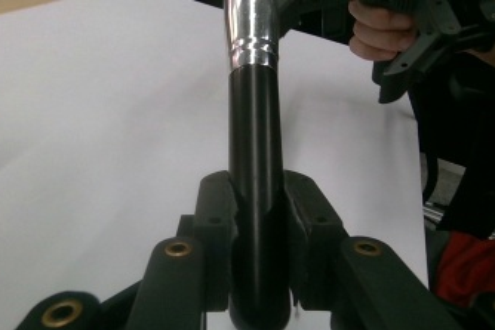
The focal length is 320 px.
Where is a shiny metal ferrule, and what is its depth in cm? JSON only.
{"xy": [243, 40], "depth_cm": 8.9}
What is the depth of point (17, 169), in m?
0.213
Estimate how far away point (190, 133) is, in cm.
27.3
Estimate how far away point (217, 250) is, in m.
0.074
